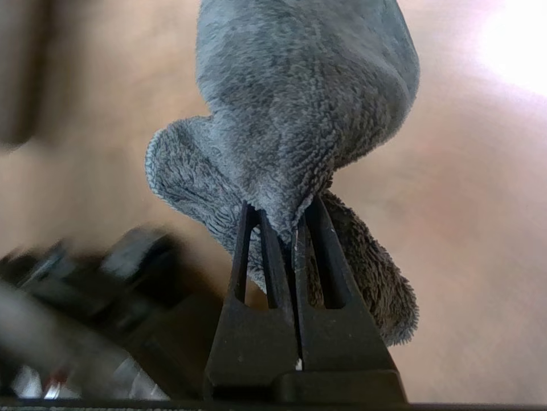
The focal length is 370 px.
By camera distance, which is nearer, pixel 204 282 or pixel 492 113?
pixel 492 113

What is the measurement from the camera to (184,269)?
638 mm

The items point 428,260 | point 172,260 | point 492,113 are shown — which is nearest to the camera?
point 492,113

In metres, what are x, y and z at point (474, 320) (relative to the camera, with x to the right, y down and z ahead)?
(0.257, 0.148, 0.478)

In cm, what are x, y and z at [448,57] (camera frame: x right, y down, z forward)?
(17.2, -14.5, 36.7)

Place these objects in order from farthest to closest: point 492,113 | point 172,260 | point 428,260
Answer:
point 172,260
point 428,260
point 492,113

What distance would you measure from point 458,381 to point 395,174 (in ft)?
1.054

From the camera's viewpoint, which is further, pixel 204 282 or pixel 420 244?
pixel 204 282

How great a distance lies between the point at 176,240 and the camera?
62.6cm

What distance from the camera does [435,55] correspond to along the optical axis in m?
0.371

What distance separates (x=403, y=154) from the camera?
42.5 centimetres

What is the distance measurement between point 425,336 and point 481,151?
26.8 cm

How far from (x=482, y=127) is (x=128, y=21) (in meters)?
0.464

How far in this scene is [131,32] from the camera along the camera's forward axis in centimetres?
50.3

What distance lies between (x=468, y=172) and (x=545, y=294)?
170mm

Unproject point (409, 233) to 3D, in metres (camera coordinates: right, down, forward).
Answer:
(0.168, 0.036, 0.462)

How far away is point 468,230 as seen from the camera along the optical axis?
43.3 cm

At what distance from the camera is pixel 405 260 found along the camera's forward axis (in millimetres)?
479

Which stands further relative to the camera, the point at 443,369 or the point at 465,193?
the point at 443,369

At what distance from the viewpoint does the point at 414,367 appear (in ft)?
1.789

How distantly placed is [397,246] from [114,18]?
1.628 ft

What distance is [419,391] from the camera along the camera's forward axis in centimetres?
55.9

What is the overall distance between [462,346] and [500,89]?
13.11 inches
